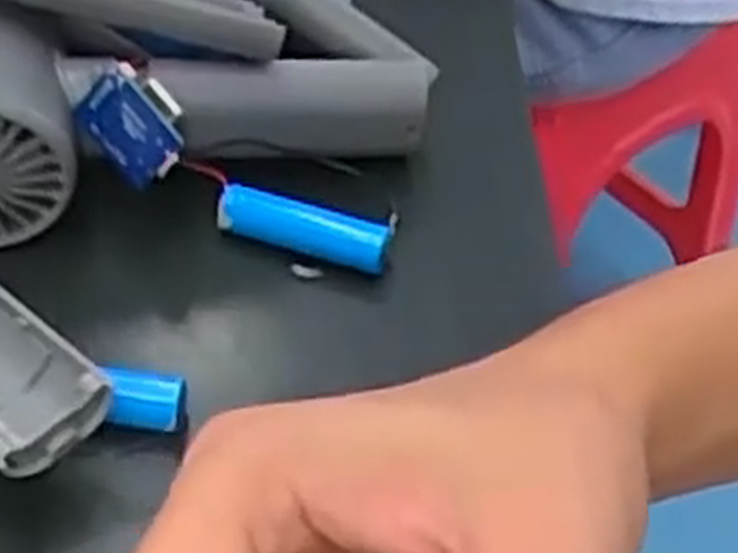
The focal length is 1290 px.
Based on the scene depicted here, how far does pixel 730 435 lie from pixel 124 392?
0.150 meters

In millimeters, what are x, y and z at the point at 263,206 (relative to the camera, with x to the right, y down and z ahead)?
(-30, -20, 375)

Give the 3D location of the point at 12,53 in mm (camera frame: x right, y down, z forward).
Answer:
(-95, -59, 351)

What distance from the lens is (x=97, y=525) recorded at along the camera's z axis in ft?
1.047

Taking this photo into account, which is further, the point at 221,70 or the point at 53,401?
the point at 221,70

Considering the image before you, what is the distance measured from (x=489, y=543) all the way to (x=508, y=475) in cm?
1.5

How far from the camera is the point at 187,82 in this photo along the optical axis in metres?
0.370

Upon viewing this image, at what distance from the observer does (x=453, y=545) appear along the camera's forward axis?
0.744 ft

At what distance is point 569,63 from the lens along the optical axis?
2.656 feet

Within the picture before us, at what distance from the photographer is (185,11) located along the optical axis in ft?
1.167

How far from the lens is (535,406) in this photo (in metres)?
0.243

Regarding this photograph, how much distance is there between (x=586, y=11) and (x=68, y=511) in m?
0.540

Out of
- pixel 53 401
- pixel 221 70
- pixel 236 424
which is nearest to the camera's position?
pixel 236 424

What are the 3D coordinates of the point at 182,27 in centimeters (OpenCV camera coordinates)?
(-5.1, -6.7, 35.8)

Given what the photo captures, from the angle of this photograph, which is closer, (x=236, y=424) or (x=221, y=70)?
(x=236, y=424)

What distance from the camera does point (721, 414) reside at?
0.975ft

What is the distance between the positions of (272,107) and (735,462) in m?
0.164

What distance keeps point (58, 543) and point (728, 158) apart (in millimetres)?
910

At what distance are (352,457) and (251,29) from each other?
6.51 inches

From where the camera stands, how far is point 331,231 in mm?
370

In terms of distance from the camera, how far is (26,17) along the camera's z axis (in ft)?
1.155

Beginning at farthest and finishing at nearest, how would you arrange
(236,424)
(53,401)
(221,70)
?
(221,70)
(53,401)
(236,424)

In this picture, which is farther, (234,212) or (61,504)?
(234,212)
